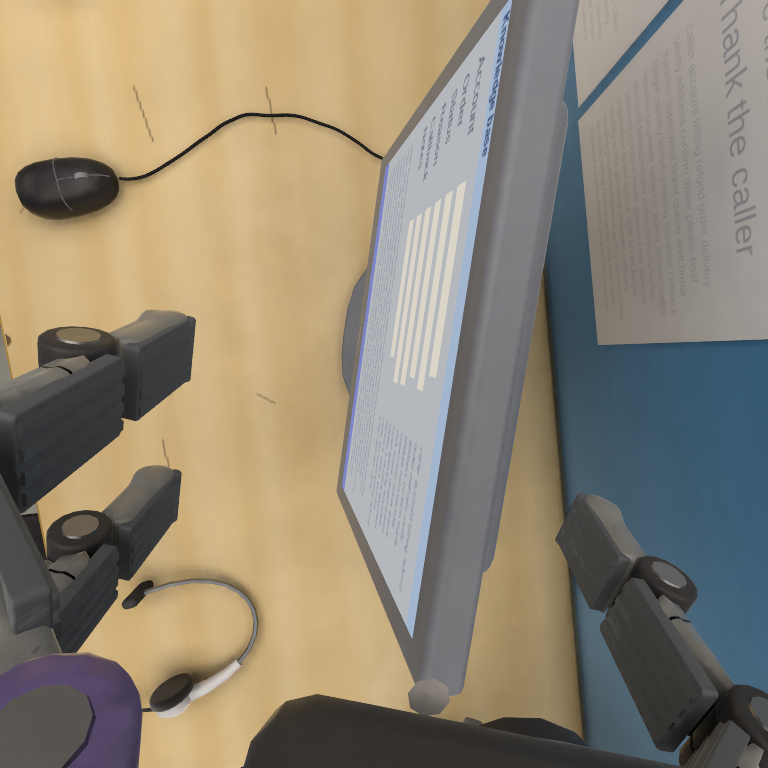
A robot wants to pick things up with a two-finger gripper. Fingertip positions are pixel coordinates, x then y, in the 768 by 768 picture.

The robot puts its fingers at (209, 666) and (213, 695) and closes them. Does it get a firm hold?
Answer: Yes

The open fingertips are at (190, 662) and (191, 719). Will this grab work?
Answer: Yes

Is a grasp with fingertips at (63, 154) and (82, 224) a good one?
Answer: Yes

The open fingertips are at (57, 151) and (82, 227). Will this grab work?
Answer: Yes

